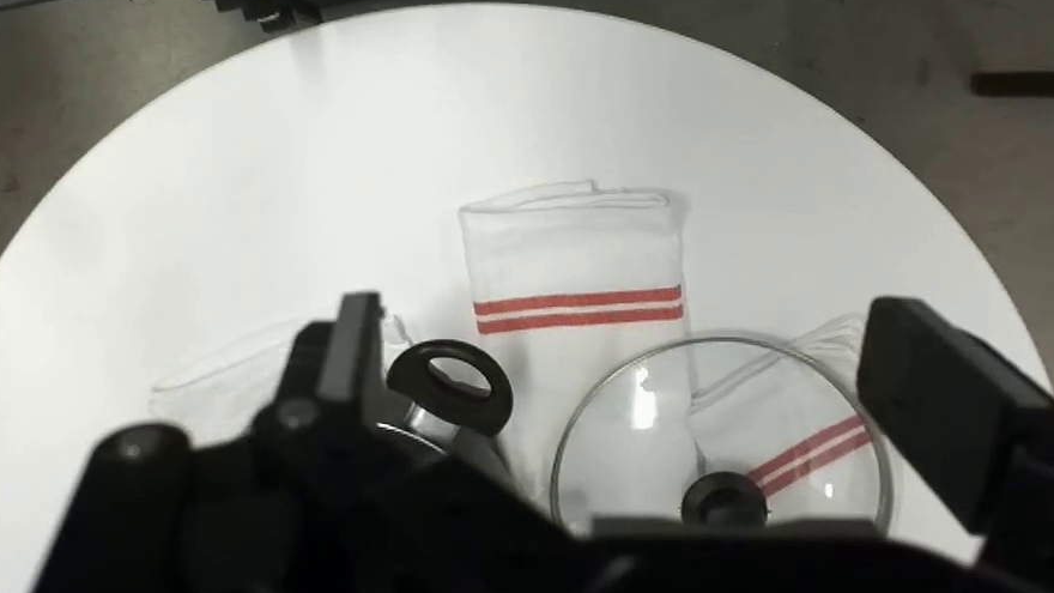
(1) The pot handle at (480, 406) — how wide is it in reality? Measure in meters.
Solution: About 0.051 meters.
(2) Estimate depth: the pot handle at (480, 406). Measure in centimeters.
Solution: 57.0 centimeters or so.
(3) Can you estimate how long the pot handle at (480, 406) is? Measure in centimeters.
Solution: Roughly 8.1 centimeters.
